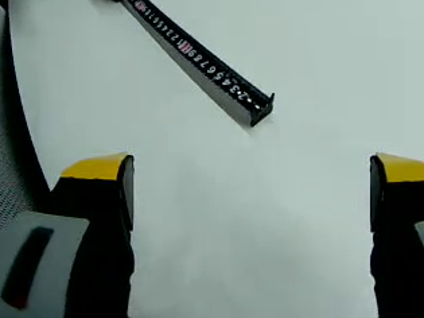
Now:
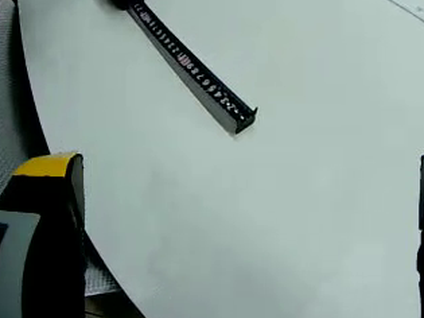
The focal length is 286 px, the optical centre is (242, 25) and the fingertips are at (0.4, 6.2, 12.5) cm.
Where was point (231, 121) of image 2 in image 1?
[243, 112]
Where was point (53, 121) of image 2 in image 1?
[42, 128]
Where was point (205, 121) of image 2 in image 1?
[214, 113]
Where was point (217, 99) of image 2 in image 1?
[225, 87]
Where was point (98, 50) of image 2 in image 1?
[94, 46]
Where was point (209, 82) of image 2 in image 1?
[215, 70]
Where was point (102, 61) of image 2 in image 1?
[96, 57]
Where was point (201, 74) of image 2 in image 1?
[205, 61]
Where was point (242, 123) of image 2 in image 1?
[258, 113]
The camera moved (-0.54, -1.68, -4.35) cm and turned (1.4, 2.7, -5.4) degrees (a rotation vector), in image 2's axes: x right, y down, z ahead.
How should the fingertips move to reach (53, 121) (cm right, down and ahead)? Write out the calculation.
Match in image 1: (42, 128)
Lens distortion: too large to triangulate
Depth: about 23.2 cm
Right of the camera: about -19.2 cm
Down from the camera: about 9.8 cm
Offset = (right, down, depth) - fingertips = (-19.2, 9.8, 23.2) - (0.4, 6.2, 12.5) = (-19.6, 3.6, 10.7) cm
Between the fingers? no
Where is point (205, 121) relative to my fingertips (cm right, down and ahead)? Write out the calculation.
Match in image 1: (214, 113)
Lens distortion: small
Without the rotation = (214, 113) rotated by (-1.4, -2.7, 5.4) degrees = (191, 118)
Shift in x = 191 - 205 = -14 px
Pixels from centre = 191 - 242 = -51 px
Depth = (focal length * move right - pixels from centre * move ahead) / shift = (286 * (-0.54) - (-51) * (-4.35)) / (-14) = (-154.44 - 221.85) / (-14) = -376.29 / (-14) = 26.9 cm
Right of the camera: about -3.7 cm
Down from the camera: about 9.5 cm
Offset = (right, down, depth) - fingertips = (-3.7, 9.5, 26.9) - (0.4, 6.2, 12.5) = (-4.1, 3.3, 14.4) cm
Between the fingers? no
